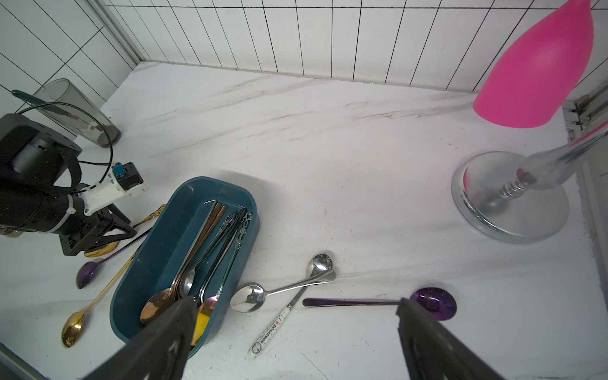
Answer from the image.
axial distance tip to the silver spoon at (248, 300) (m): 0.158
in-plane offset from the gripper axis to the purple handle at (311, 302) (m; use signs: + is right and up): 0.023, -0.203
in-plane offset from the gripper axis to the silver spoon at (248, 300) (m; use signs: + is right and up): -0.074, -0.198
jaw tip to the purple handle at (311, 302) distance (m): 0.258
